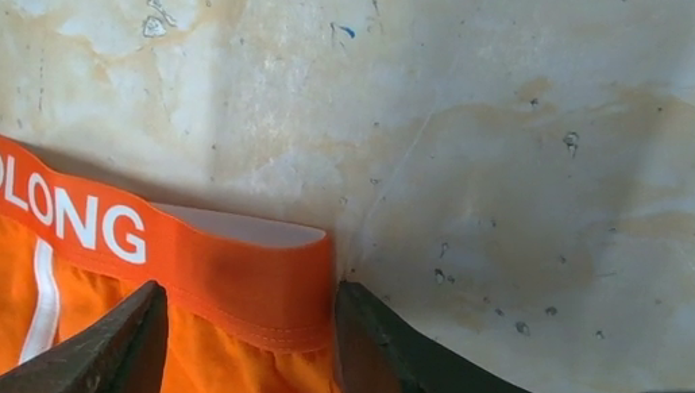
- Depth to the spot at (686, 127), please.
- 11.4 cm
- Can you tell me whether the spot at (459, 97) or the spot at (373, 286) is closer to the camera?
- the spot at (459, 97)
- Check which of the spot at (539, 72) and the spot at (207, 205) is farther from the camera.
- the spot at (207, 205)
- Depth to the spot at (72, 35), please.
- 17.2 cm
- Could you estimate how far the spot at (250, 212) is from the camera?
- 16.0 cm
